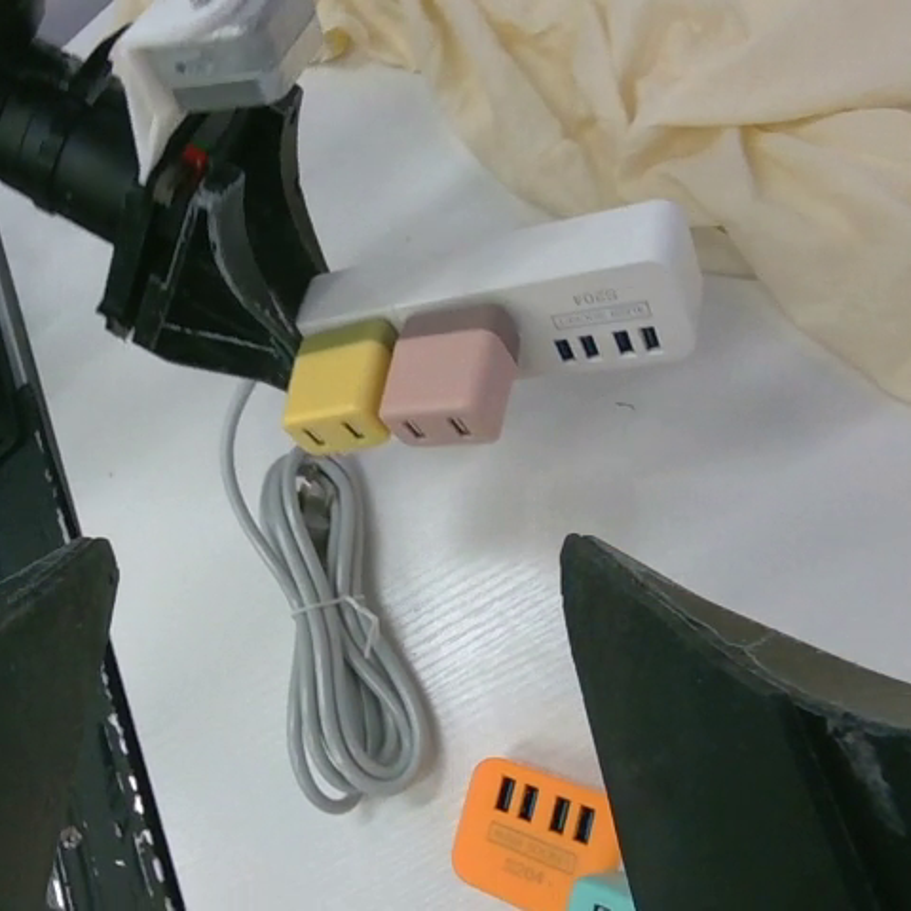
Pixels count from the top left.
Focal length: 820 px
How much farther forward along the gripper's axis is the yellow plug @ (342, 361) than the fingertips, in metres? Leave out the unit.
0.144
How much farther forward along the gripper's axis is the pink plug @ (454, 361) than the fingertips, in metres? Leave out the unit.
0.123
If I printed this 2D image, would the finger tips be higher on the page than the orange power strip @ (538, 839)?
yes
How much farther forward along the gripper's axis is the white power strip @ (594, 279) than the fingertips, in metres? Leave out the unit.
0.135
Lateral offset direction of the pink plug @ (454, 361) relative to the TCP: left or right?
right
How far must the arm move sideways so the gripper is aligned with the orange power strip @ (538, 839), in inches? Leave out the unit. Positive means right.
3.0
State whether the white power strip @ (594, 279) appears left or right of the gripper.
right
